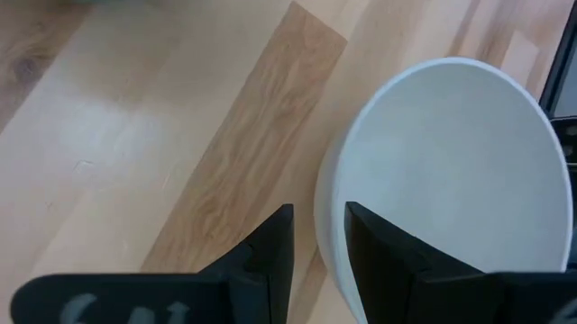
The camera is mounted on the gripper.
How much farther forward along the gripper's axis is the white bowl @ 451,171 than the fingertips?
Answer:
About 8cm
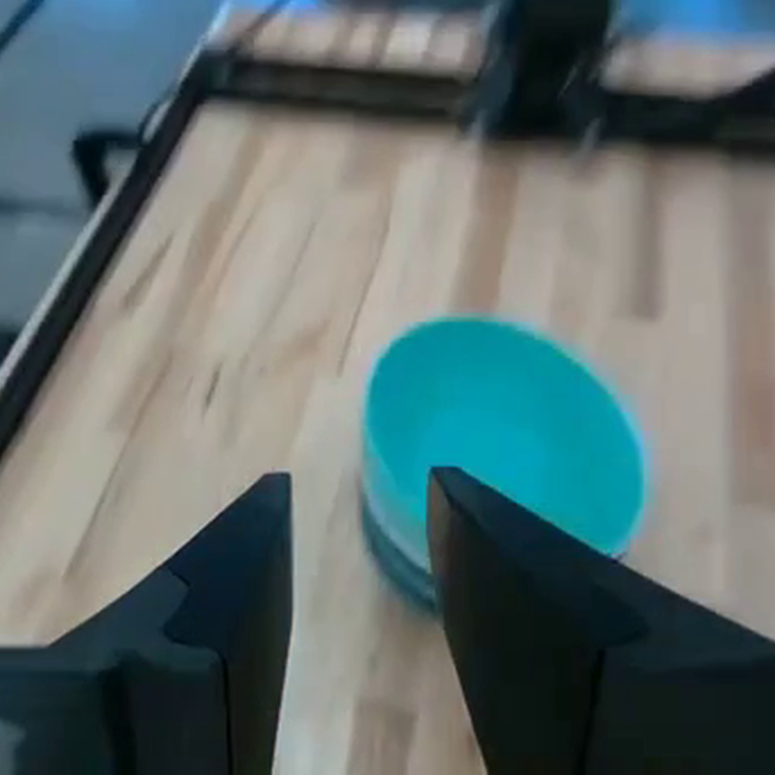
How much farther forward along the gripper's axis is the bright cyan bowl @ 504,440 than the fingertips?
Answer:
About 30cm
